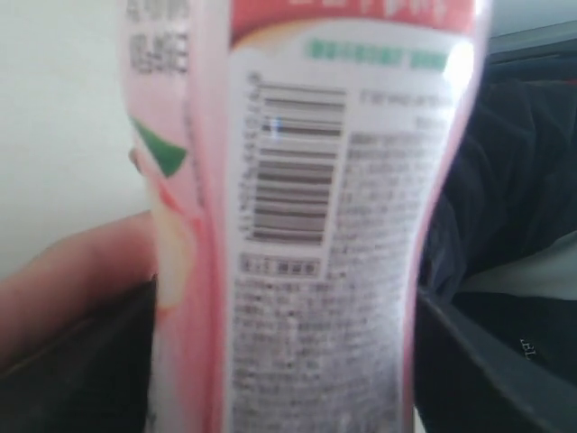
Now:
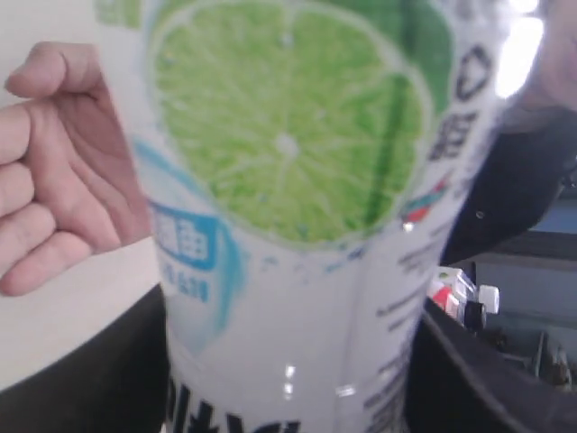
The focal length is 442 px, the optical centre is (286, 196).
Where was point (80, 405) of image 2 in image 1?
on the gripper
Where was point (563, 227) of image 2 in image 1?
out of view
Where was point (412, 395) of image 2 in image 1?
on the gripper
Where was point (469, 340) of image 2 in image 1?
on the gripper
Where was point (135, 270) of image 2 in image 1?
out of view
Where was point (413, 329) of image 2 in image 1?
on the gripper
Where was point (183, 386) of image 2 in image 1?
moved
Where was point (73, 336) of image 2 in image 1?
out of view
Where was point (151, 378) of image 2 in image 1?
on the gripper
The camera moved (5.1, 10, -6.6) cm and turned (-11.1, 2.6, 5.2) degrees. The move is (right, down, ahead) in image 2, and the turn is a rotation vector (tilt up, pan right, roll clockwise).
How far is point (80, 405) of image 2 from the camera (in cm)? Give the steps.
Match in image 1: it moves with the camera, so can't triangulate
Depth by eye ≈ 6.4 cm
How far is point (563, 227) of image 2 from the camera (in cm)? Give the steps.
Match in image 1: out of view, so can't triangulate
Depth by eye ≈ 229.8 cm
